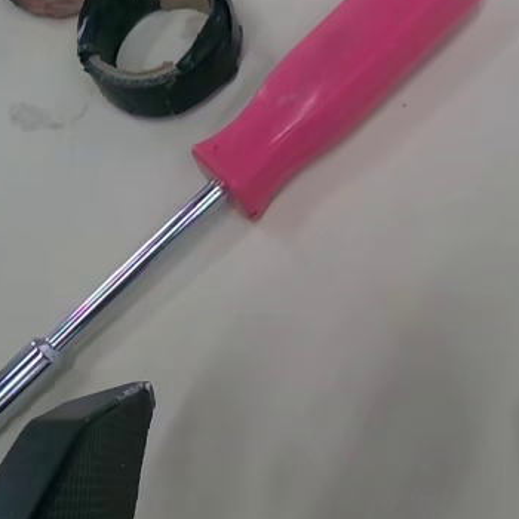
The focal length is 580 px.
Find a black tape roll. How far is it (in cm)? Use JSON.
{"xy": [168, 89], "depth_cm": 15.3}
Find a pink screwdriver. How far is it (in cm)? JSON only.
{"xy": [332, 79], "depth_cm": 14.3}
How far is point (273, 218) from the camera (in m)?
0.151
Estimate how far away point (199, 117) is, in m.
0.163
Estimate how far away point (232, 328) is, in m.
0.144
